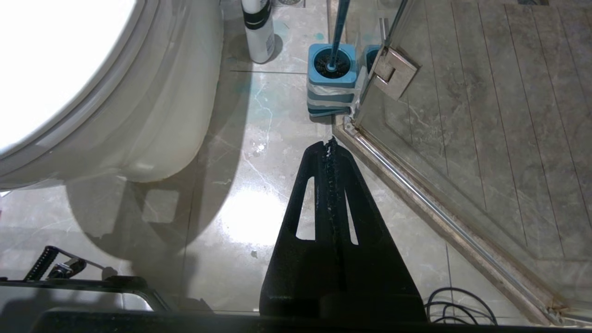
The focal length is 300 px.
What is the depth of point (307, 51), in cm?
82.8
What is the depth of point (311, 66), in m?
0.63
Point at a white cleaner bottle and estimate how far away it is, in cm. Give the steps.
Pixel: (262, 26)
Edge pixels: (245, 32), (273, 29)
Apparent span = √((273 − 245)² + (32 − 29)²) = 28 px
Physical span ≈ 6.9 cm
Depth = focal length × physical span / apparent span = 300 × 6.9 / 28 = 73.9 cm
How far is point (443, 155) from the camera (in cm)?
52.8
